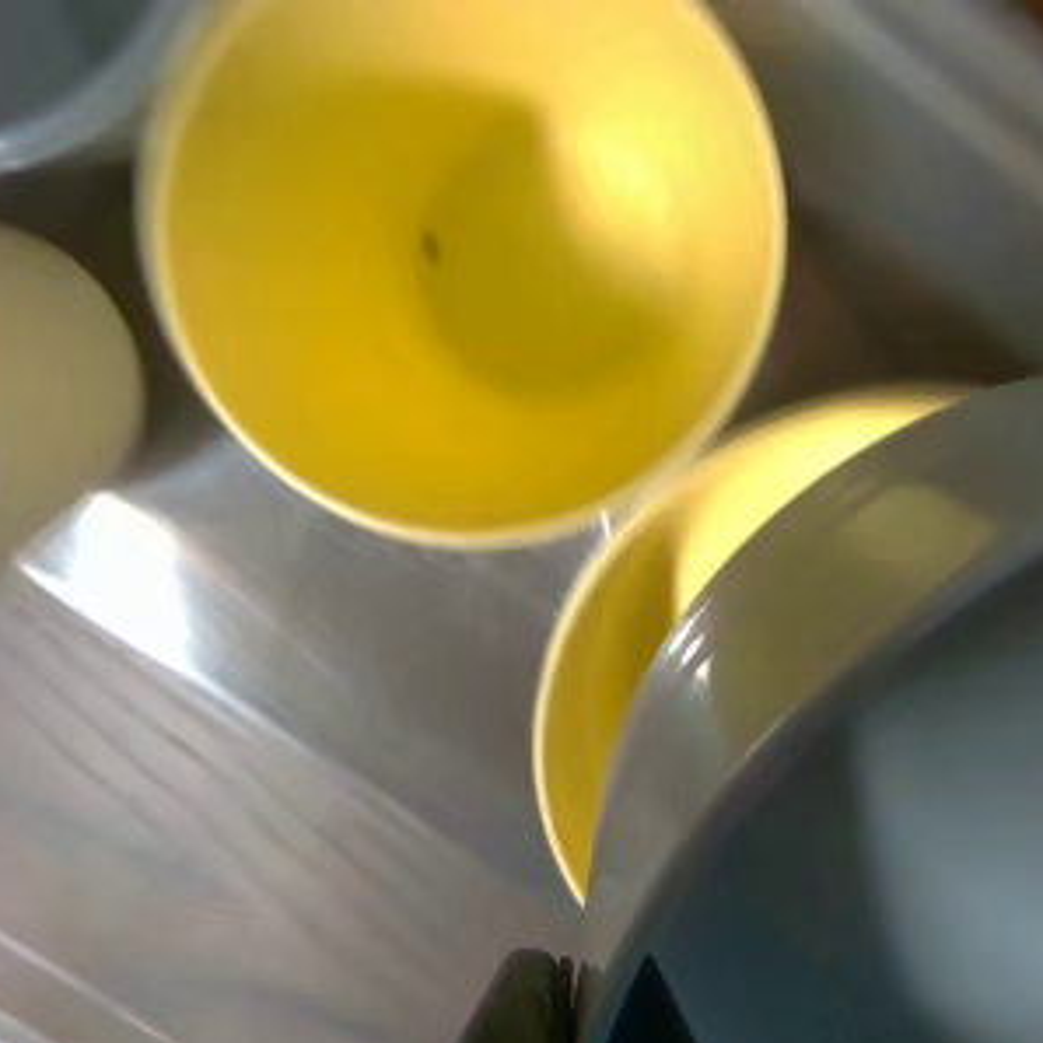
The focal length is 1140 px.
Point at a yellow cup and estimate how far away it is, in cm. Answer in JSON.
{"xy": [463, 211], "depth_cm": 21.4}
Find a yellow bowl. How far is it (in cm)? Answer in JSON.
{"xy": [642, 579], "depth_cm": 19.3}
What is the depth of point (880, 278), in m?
0.219
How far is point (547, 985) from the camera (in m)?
0.088
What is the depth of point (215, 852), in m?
0.270
